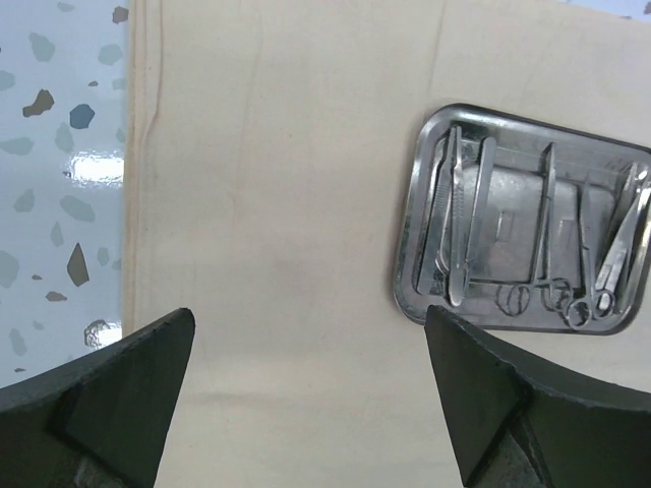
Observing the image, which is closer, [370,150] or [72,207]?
[72,207]

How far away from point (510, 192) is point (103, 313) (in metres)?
0.30

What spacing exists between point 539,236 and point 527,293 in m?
0.05

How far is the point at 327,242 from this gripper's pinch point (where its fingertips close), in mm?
135

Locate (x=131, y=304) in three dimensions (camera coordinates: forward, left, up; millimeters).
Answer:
(255, 130, -37)

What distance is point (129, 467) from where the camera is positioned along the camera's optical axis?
0.10 meters

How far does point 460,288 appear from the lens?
0.31 m

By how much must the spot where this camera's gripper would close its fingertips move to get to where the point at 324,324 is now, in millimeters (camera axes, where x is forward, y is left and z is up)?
(141, -3, -32)

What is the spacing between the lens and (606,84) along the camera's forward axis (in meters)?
0.32

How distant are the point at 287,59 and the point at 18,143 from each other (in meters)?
0.17

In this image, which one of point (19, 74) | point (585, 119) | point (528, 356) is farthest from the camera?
point (585, 119)

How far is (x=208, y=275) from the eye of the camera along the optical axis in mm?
264

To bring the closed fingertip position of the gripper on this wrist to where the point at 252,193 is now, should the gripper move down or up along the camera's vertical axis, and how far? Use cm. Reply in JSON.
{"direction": "up", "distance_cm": 6.0}

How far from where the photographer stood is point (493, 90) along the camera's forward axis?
0.29 metres

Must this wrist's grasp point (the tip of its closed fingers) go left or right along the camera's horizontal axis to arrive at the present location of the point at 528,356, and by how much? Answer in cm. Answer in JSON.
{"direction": "right", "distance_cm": 5.6}

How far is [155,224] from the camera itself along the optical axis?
0.25 meters

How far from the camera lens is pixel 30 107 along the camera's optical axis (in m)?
0.23

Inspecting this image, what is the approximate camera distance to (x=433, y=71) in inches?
11.08

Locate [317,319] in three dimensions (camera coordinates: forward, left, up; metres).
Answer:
(0.287, 0.010, -0.052)

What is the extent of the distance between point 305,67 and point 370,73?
0.04 metres

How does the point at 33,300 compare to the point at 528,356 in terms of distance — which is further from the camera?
the point at 33,300

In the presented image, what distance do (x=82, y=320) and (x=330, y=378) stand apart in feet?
0.56

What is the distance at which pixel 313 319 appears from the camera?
28.6cm

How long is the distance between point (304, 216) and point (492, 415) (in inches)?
7.87

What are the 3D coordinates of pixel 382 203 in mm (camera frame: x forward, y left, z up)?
(286, -37, 31)

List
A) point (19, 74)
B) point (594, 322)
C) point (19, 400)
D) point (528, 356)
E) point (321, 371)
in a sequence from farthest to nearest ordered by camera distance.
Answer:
point (594, 322) > point (321, 371) > point (19, 74) > point (528, 356) > point (19, 400)

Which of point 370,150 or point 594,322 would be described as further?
point 594,322
